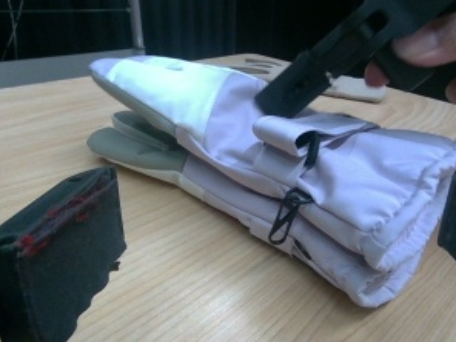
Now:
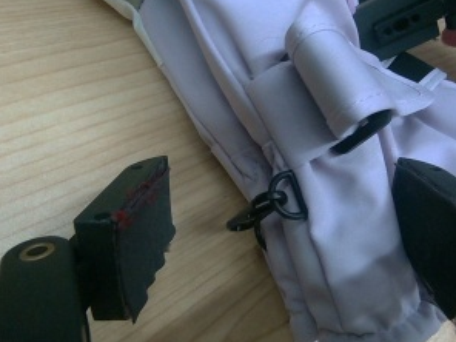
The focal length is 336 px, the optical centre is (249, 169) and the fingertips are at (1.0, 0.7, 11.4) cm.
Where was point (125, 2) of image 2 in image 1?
[172, 171]
